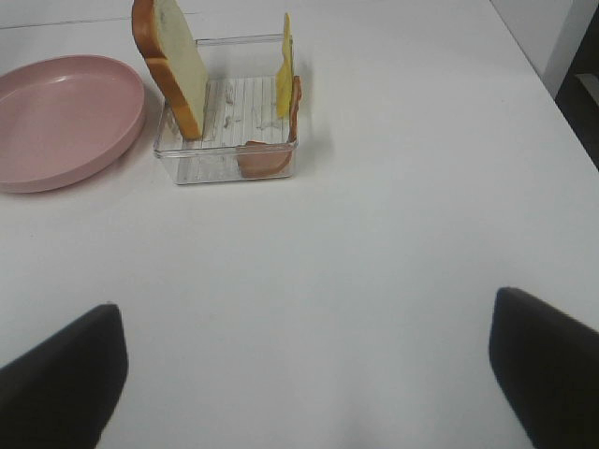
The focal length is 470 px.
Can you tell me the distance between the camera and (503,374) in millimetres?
115

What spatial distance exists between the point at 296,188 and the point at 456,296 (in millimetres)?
173

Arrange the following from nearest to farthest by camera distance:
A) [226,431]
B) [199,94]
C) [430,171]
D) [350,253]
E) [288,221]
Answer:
[226,431], [350,253], [288,221], [430,171], [199,94]

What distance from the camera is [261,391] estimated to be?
0.327 m

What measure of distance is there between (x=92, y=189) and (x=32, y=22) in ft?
1.237

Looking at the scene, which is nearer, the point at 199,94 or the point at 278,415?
the point at 278,415

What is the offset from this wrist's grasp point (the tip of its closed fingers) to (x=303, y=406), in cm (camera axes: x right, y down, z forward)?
(0.3, 10.4, 19.8)

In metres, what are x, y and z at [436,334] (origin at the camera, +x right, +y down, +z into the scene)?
(0.101, 0.094, 0.346)

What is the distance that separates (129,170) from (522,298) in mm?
434

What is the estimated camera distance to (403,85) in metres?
0.539

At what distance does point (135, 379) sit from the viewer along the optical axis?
13.31 inches

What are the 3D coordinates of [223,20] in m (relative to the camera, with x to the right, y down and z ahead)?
(-0.106, -0.262, 0.659)

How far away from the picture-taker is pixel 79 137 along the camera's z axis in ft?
1.660

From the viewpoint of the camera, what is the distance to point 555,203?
41.9 centimetres

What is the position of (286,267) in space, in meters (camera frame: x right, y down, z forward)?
(-0.010, 0.050, 0.391)

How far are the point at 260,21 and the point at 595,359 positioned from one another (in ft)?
2.115

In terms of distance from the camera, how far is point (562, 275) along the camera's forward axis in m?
0.373

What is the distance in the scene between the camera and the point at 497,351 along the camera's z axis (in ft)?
0.385

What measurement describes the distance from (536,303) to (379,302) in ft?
0.868

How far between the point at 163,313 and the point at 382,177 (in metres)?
0.233

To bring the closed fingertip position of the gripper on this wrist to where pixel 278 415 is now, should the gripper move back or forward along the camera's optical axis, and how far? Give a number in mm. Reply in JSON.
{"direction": "forward", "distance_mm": 195}

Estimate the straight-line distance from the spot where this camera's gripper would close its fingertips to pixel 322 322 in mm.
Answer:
244

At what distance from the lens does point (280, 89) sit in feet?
1.722

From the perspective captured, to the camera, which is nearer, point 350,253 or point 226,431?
point 226,431

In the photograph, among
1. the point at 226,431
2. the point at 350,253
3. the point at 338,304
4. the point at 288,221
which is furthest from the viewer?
the point at 288,221

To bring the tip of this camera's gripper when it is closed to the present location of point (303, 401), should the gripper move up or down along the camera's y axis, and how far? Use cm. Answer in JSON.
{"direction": "down", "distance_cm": 10.1}
